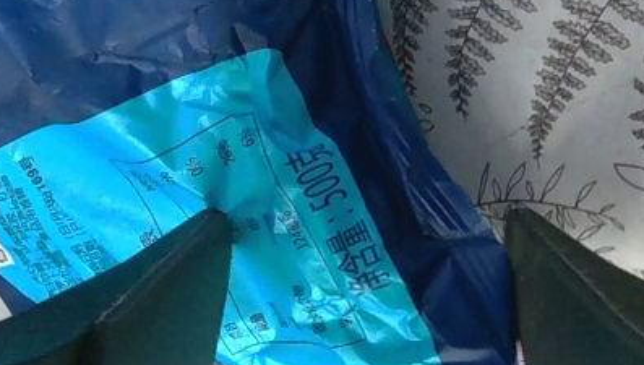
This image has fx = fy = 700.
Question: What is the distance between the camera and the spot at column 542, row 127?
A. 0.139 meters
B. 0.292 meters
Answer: A. 0.139 meters

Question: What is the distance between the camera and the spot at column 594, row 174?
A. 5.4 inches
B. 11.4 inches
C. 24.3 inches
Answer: A. 5.4 inches

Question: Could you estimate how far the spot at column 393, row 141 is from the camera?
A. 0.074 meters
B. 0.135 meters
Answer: B. 0.135 meters

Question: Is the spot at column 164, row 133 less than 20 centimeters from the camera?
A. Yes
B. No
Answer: A. Yes

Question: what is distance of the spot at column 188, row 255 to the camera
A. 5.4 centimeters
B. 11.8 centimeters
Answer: B. 11.8 centimeters

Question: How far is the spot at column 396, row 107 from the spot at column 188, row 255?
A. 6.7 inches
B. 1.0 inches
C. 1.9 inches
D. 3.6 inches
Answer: C. 1.9 inches

